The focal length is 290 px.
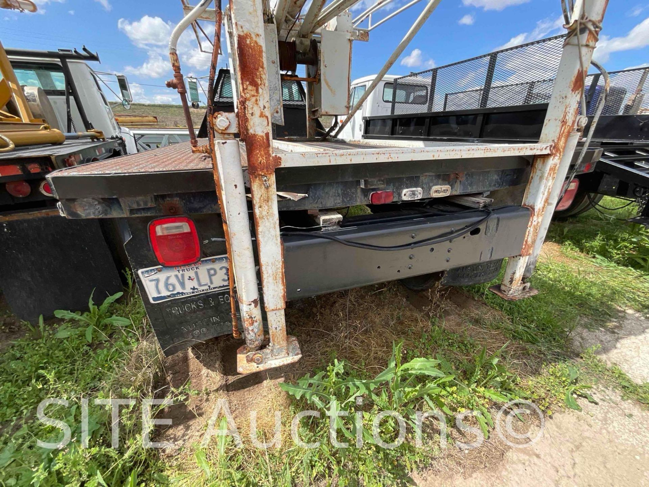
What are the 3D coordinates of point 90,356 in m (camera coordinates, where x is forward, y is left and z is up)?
(2.05, 1.68, -0.81)

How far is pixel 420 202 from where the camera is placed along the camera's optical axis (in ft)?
6.79

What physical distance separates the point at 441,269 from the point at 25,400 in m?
2.62

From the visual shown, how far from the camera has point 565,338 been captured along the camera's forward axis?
2.23 m

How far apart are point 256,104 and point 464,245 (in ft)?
4.42

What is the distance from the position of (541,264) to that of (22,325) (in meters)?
5.19

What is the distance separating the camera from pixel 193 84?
9.93 feet

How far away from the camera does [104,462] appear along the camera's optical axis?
4.43 feet

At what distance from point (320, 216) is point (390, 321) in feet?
4.22

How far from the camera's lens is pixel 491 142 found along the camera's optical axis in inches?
93.4

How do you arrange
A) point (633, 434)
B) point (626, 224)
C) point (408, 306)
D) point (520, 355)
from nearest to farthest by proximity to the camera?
1. point (633, 434)
2. point (520, 355)
3. point (408, 306)
4. point (626, 224)

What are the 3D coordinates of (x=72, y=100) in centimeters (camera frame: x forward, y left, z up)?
(486, 427, 243)

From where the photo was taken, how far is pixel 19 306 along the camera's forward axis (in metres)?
2.23

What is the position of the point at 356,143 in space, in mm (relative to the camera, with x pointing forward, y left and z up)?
(2584, -291, 904)

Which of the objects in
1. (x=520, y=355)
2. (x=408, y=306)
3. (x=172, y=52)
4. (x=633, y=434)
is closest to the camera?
(x=172, y=52)

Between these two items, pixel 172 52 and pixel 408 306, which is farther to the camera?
pixel 408 306

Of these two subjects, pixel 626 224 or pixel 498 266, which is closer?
pixel 498 266

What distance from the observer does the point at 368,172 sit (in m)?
1.43

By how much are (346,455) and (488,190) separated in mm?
1684

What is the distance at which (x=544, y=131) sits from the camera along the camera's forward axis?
1.64 meters

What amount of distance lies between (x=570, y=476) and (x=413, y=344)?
3.20 ft

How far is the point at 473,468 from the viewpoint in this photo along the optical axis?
1418 mm
